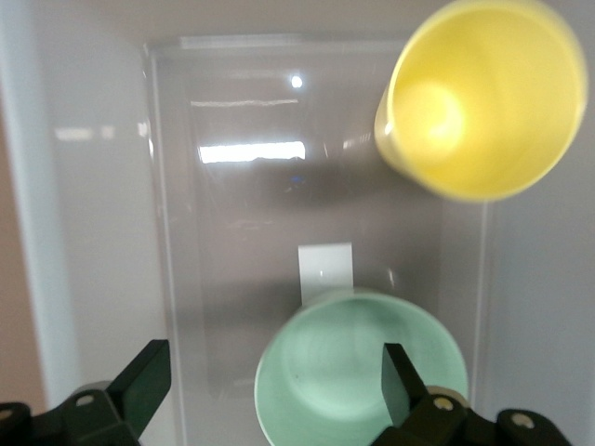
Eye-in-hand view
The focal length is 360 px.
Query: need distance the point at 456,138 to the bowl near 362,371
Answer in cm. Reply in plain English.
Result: Approximately 16.6 cm.
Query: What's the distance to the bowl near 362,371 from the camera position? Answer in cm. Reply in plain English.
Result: Estimated at 25.1 cm.
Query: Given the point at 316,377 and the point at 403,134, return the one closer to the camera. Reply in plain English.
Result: the point at 403,134
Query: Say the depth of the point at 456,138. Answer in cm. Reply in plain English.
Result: I'd estimate 21.7 cm.
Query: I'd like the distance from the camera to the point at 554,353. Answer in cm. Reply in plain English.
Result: 24.7 cm, roughly.
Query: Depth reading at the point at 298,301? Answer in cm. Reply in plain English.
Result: Looks like 24.5 cm.
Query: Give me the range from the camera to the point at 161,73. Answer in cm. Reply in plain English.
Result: Looks like 22.3 cm.
